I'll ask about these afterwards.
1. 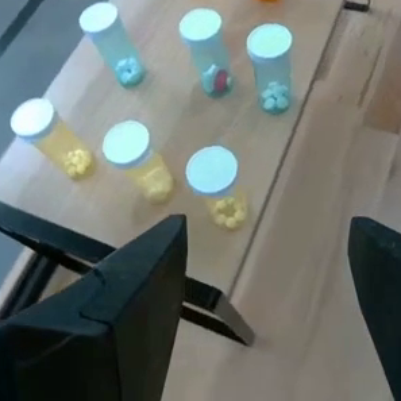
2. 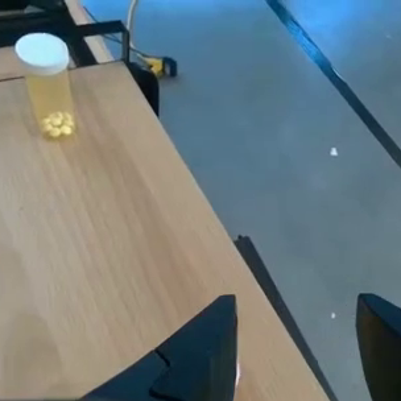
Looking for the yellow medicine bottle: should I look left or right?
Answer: left
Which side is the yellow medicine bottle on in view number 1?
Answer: left
